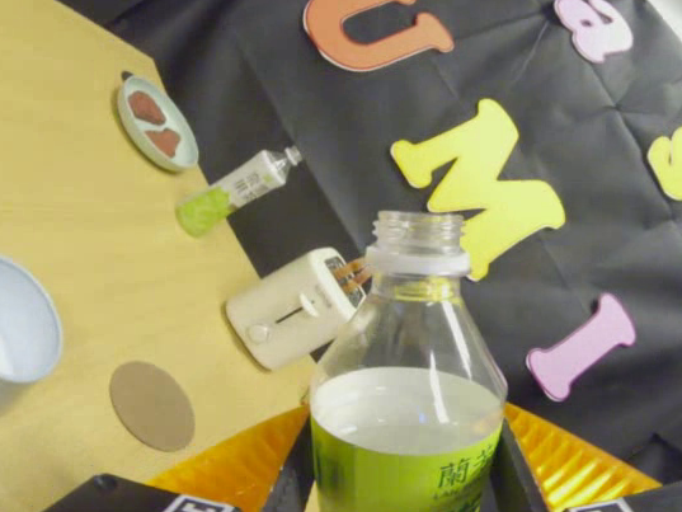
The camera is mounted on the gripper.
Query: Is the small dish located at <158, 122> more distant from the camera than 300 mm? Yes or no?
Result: Yes
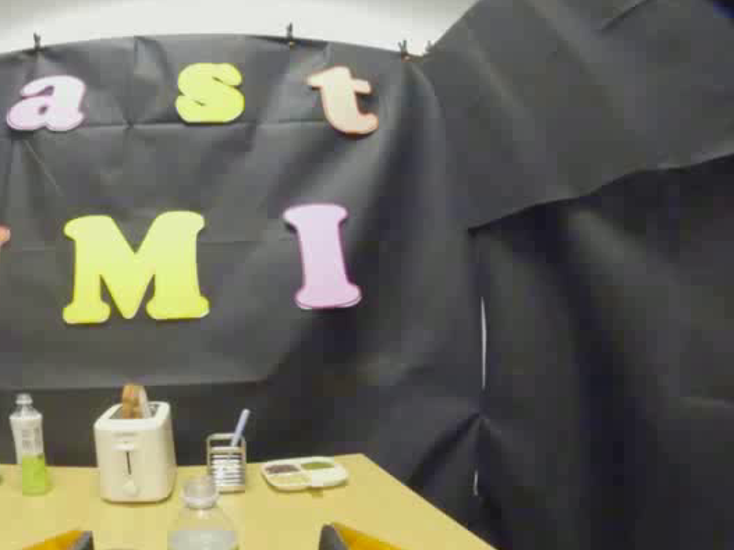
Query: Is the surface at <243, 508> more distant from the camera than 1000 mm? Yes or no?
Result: No
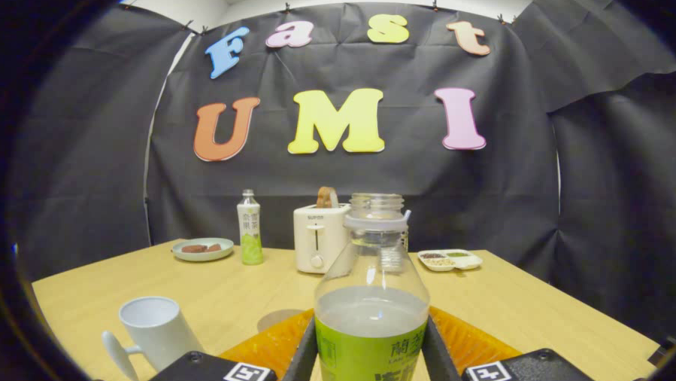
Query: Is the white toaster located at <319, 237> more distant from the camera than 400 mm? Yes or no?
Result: Yes
